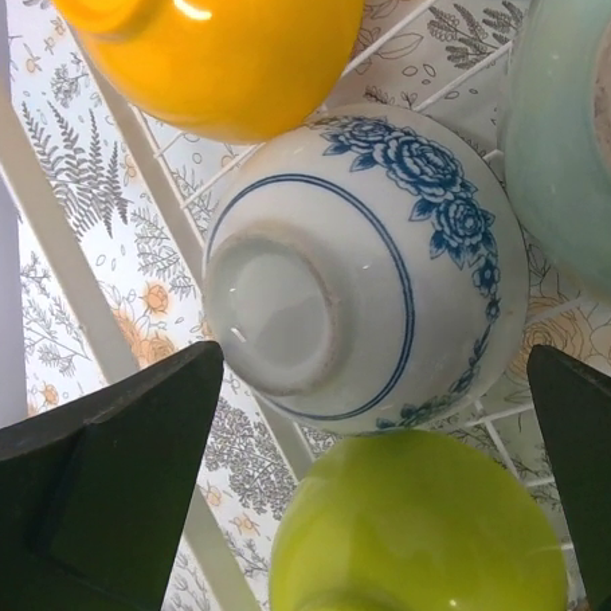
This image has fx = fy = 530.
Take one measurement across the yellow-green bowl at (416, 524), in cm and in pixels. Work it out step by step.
True span ≈ 9.4 cm
Edges: (282, 520), (547, 520)
Apparent span = 547 − 282 = 265 px
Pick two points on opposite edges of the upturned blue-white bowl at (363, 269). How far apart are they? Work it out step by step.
True span ≈ 9.9 cm
Edges: (292, 131), (437, 421)
Apparent span = √((437 − 292)² + (421 − 131)²) = 324 px
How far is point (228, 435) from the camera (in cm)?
32.3
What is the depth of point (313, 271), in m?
0.136
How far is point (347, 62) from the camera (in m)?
0.180
